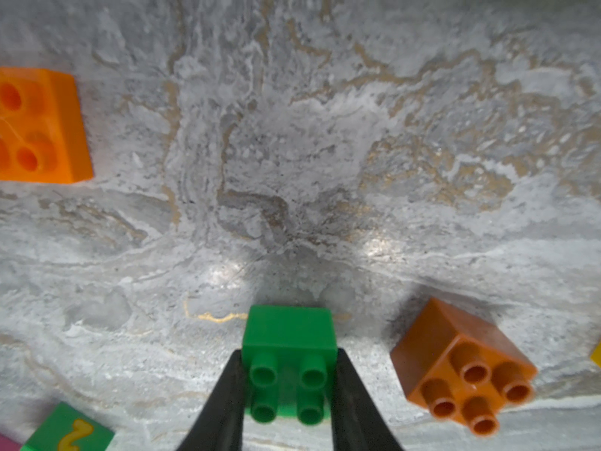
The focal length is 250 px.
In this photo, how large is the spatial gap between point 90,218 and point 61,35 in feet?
0.186

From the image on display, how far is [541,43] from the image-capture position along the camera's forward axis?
0.248 feet

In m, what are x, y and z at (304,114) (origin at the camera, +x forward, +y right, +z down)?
(0.082, 0.001, -0.034)

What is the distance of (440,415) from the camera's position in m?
0.091

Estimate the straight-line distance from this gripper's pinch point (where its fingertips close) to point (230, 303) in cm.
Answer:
3.3

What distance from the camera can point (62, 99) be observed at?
76 mm

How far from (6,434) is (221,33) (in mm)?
217

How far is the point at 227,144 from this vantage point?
0.279 ft

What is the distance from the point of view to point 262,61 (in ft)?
0.253

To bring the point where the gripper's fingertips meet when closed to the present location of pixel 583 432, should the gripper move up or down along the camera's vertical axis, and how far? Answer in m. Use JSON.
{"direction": "down", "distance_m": 0.039}

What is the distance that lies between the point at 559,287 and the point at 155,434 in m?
0.192

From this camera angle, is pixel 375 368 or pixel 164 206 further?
pixel 375 368

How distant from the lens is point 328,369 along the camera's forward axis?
0.084 m

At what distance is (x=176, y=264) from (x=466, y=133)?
0.113 meters

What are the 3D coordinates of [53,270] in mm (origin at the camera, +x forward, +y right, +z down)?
(100, -102, 17)

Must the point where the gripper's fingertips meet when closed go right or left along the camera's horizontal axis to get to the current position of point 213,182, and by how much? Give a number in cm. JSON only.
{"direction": "left", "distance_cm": 2.8}

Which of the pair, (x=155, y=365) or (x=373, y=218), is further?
(x=155, y=365)

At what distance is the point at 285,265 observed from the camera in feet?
0.324

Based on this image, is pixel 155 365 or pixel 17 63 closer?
pixel 17 63

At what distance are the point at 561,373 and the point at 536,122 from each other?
10.1 centimetres

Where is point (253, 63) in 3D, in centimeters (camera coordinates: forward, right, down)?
(7.7, -1.5, -4.7)

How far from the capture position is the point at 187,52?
0.076 m

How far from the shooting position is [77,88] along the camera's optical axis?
0.080 m

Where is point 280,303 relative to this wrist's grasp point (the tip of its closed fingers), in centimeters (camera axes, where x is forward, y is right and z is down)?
(0.8, -0.5, -1.9)

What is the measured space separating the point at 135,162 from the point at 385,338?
0.381ft
